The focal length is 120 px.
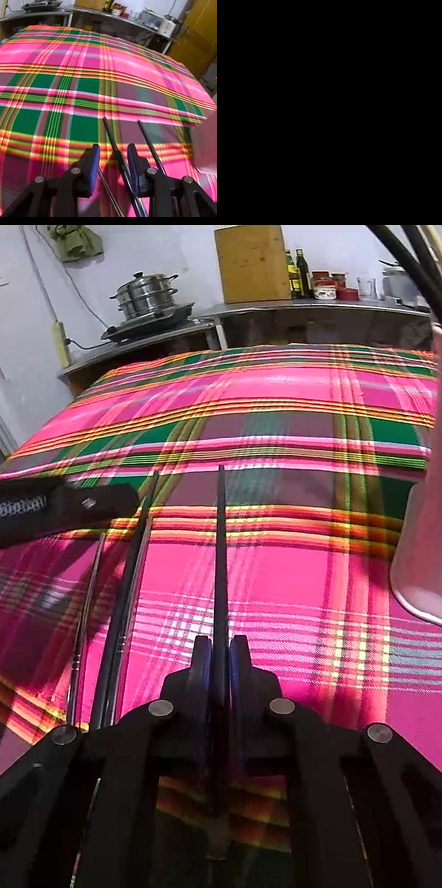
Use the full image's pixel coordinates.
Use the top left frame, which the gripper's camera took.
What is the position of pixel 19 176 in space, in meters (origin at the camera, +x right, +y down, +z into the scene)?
(-0.092, 0.068, 0.086)

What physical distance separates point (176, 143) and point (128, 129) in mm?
87

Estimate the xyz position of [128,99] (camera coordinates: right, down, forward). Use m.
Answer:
(0.032, -0.014, 0.197)

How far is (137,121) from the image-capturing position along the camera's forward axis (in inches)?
6.87

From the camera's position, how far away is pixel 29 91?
15.4cm

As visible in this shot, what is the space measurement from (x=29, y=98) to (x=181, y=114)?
0.27 meters

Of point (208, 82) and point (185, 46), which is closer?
point (185, 46)

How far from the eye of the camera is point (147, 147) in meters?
0.15

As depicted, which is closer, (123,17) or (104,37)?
(104,37)

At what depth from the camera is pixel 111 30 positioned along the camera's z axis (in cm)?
119.0

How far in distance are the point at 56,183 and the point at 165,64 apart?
0.46m

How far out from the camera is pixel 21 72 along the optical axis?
0.17 m

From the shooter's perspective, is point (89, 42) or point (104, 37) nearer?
point (89, 42)

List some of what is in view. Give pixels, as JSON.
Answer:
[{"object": "metal counter", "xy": [88, 10]}, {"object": "yellow door", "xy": [206, 24]}]

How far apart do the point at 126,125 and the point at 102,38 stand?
329 mm

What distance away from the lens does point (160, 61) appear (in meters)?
0.40

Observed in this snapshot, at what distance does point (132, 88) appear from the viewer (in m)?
0.22

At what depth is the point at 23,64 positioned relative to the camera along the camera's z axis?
0.613 ft
